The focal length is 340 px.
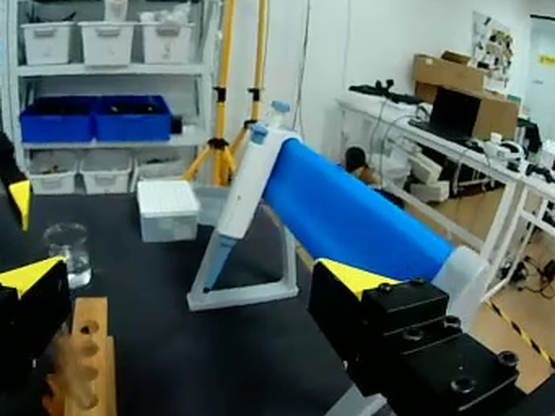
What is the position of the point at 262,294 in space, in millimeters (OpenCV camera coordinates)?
(-17, 129, 501)

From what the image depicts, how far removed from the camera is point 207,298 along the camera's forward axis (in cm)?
47.5

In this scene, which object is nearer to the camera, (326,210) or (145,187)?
(326,210)

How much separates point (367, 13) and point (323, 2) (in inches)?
18.76

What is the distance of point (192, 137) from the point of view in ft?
6.359

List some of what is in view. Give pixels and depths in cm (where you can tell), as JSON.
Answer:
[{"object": "pipette", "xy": [249, 169], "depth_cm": 32.7}, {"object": "beaker", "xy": [69, 249]}]

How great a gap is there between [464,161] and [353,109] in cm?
100.4

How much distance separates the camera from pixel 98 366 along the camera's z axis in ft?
0.845

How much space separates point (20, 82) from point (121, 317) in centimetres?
171.0

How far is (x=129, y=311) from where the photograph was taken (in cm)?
43.5

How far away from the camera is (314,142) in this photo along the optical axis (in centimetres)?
290.7

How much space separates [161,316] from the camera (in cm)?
44.3

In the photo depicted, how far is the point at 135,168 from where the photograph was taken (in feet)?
6.506

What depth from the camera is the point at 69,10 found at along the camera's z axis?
5.146 feet

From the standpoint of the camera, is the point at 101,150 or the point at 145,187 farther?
the point at 101,150

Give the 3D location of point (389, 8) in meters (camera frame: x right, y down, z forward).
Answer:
(1.136, -1.717, 2.658)

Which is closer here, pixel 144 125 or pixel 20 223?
pixel 20 223

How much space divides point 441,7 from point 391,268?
12.636ft
